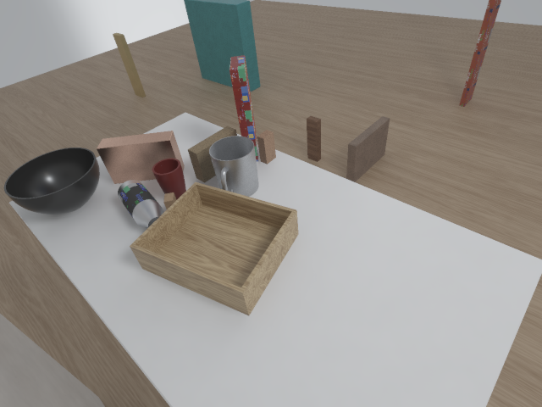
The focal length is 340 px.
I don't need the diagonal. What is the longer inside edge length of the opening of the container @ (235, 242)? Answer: 204mm
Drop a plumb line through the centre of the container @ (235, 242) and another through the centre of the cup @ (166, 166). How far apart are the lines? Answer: 203mm
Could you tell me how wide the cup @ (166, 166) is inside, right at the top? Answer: 49mm
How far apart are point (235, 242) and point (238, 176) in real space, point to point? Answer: 135mm
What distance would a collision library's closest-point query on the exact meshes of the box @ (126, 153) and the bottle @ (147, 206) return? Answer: 56mm
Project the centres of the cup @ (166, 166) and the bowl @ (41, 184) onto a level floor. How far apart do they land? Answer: 237mm
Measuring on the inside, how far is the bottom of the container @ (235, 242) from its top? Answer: 53mm
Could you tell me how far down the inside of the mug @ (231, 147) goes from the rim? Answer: 91mm
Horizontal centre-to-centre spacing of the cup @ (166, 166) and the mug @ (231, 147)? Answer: 136mm
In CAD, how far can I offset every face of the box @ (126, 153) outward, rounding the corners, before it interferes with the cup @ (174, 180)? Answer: 39mm
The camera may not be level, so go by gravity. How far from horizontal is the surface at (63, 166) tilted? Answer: 65 deg
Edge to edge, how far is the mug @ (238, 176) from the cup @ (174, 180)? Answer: 64mm
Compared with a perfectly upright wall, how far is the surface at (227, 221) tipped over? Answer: 90 deg
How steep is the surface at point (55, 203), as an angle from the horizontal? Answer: 74 deg
